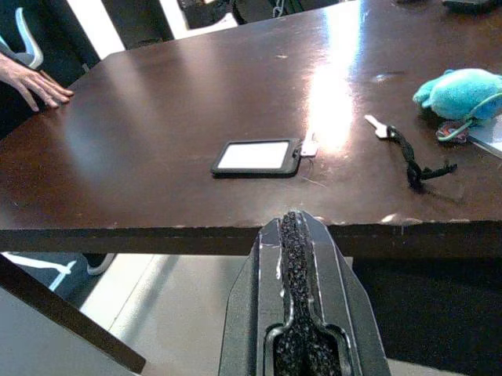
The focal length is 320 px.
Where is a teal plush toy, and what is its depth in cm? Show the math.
Pixel: (466, 95)
Endpoints: (448, 70), (476, 122)
Size in the image = √((476 - 448)² + (122 - 70)²) = 59 px
Physical size ≈ 6.2 cm
Depth = focal length · physical size / size in the image = 320 · 6.2 / 59 = 33.6 cm
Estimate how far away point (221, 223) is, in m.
0.319
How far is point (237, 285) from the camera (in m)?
0.078
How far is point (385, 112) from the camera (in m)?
0.385
